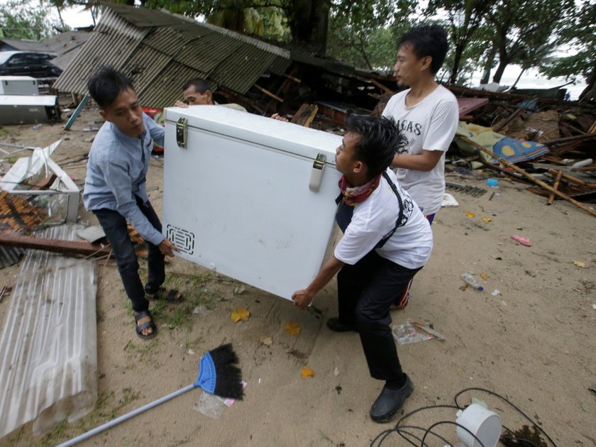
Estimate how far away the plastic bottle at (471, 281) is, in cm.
312.2
